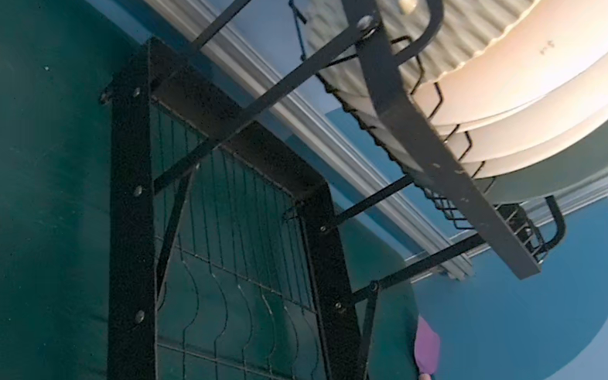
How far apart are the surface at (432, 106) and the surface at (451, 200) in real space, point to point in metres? 0.067
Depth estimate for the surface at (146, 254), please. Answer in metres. 0.330
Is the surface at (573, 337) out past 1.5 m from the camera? No
